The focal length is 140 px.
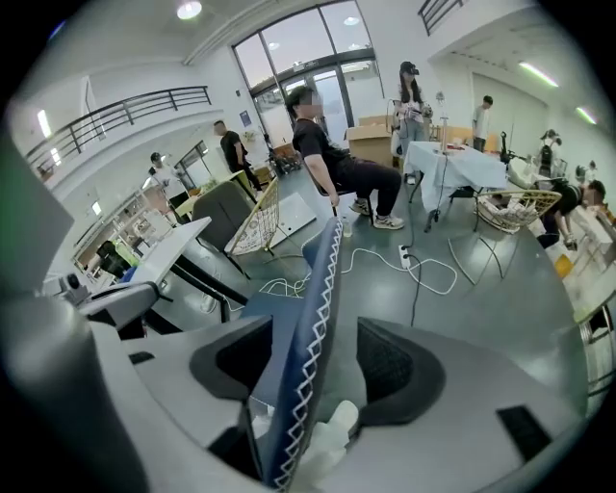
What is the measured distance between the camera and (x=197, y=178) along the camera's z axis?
4.535m

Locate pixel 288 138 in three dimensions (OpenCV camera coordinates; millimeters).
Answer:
(-713, -3296, 3774)

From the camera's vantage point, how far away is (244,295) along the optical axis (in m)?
1.157

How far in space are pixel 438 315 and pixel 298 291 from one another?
93.6cm

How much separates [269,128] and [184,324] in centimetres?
511.7

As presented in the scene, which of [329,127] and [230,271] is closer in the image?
[230,271]

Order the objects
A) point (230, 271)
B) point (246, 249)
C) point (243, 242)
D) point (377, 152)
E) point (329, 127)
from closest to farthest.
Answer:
1. point (246, 249)
2. point (243, 242)
3. point (230, 271)
4. point (377, 152)
5. point (329, 127)

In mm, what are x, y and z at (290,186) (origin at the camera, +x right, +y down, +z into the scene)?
(-457, -1284, 2925)

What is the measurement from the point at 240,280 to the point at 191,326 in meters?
0.695

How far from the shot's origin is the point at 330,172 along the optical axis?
101.0 cm

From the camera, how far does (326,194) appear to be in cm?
111.0

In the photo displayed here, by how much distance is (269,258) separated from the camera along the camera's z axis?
1415mm

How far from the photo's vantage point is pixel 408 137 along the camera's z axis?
4.219 ft

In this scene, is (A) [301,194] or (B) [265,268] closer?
(B) [265,268]

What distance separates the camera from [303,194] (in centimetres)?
236.0

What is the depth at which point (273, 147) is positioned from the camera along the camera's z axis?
3.954 m

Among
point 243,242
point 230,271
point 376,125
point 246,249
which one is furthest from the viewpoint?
point 376,125

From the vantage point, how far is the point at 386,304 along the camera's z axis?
804 millimetres

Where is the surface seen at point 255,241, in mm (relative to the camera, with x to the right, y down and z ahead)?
(-312, -32, 775)

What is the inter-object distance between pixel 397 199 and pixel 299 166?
10.889 ft

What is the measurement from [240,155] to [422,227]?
9.466 ft

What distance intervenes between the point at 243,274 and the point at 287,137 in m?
4.389
